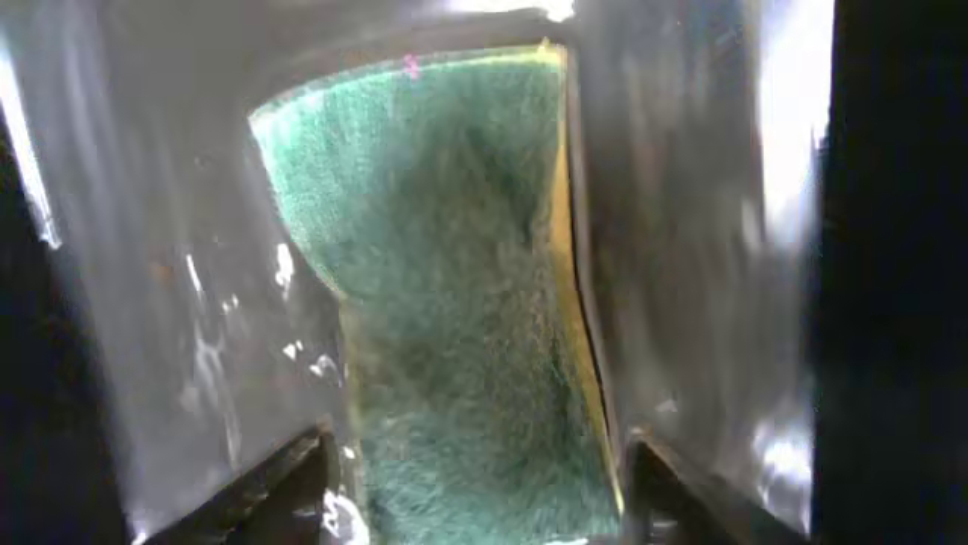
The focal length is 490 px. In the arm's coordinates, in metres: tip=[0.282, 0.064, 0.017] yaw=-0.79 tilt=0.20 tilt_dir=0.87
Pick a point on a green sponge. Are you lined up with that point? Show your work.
Green sponge: at (439, 303)
Where the gripper would land: (481, 390)
Gap right in the picture ≈ -0.008 m
Gap up in the picture ≈ 0.029 m
Picture right, in the arm's axes = (cos(yaw), sin(yaw)) = (cos(-0.79), sin(-0.79)) = (0.704, -0.710)
Picture up, in the arm's axes = (-sin(yaw), cos(yaw)) = (0.710, 0.704)
Move = gap right · picture right + gap up · picture up = -0.008 · (0.704, -0.710) + 0.029 · (0.710, 0.704) = (0.015, 0.026) m
Target = tip + move = (0.282, 0.064) + (0.015, 0.026) = (0.297, 0.090) m
Length of the move = √(0.015² + 0.026²) = 0.030 m
Lined up (within 0.02 m)? 0.030 ≥ 0.02, so no
